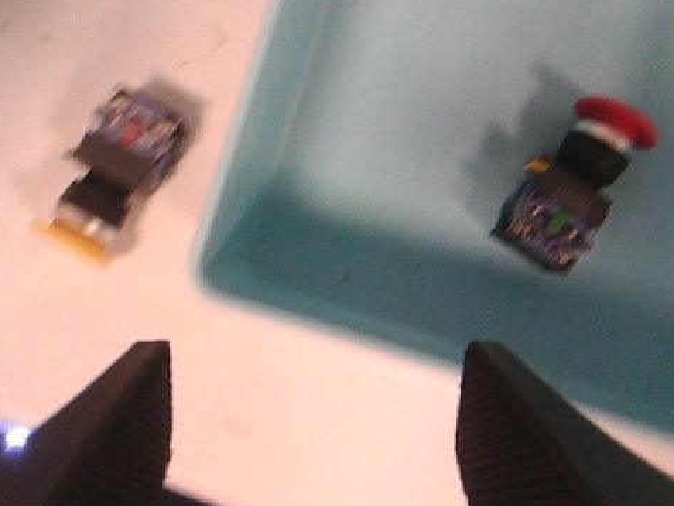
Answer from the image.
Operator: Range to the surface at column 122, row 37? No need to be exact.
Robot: Around 13 in
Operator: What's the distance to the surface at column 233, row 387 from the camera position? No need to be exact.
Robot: Around 13 in
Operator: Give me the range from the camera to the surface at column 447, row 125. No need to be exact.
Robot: Around 13 in
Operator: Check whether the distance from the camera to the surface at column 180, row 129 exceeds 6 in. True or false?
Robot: True
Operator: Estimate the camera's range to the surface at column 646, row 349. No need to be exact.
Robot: Around 13 in
